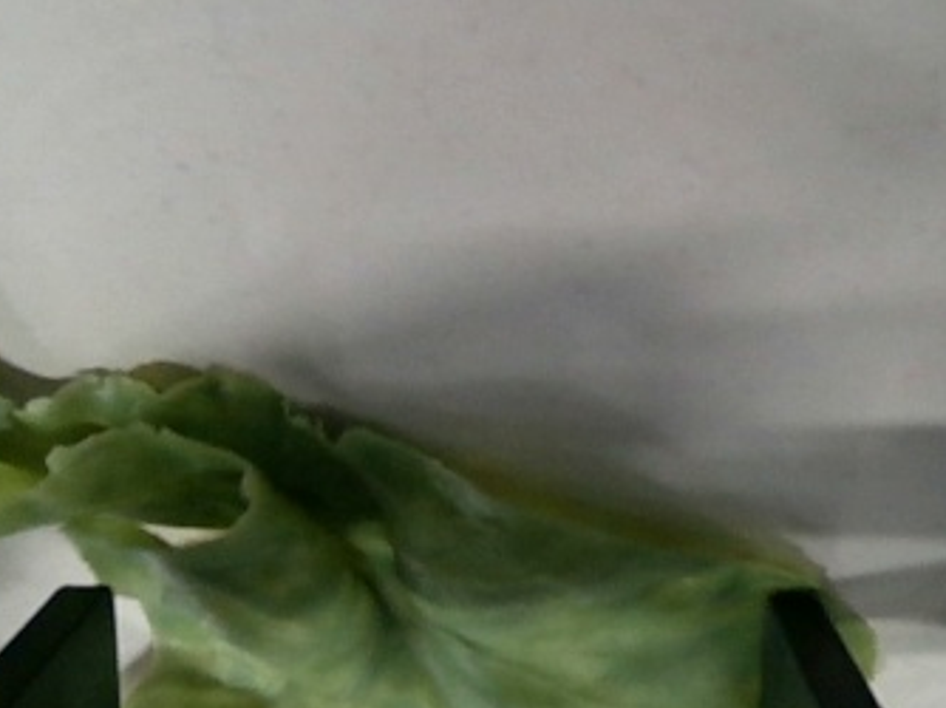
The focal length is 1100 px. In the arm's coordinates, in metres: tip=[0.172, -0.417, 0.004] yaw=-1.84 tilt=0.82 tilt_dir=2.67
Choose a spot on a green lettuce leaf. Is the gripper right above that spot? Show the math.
Green lettuce leaf: pixel (386, 632)
Spot straight below the gripper: (441, 648)
Offset right in the picture: about -0.004 m
Offset up in the picture: about 0.023 m
Picture right, in the arm's axes = (cos(yaw), sin(yaw)) = (cos(-1.84), sin(-1.84)) = (-0.266, -0.964)
Picture up, in the arm's axes = (-sin(yaw), cos(yaw)) = (0.964, -0.266)
Move = offset right * picture right + offset up * picture up = -0.004 * (-0.266, -0.964) + 0.023 * (0.964, -0.266) = (0.023, -0.002) m
Target = tip + move = (0.172, -0.417) + (0.023, -0.002) = (0.195, -0.419) m
Distance to move = sqrt(0.023^2 + (-0.002)^2) = 0.023 m
Lined up (within 0.02 m)? 0.023 >= 0.02, so no
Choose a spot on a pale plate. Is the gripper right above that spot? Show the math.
Pale plate: pixel (584, 52)
Spot straight below the gripper: (441, 648)
Offset right in the picture: about 0.016 m
Offset up in the picture: about 0.114 m
Picture right, in the arm's axes = (cos(yaw), sin(yaw)) = (cos(-1.84), sin(-1.84)) = (-0.266, -0.964)
Picture up, in the arm's axes = (-sin(yaw), cos(yaw)) = (0.964, -0.266)
Move = offset right * picture right + offset up * picture up = 0.016 * (-0.266, -0.964) + 0.114 * (0.964, -0.266) = (0.106, -0.046) m
Target = tip + move = (0.172, -0.417) + (0.106, -0.046) = (0.278, -0.463) m
Distance to move = sqrt(0.106^2 + (-0.046)^2) = 0.116 m
Lined up (within 0.02 m)? 0.116 >= 0.02, so no
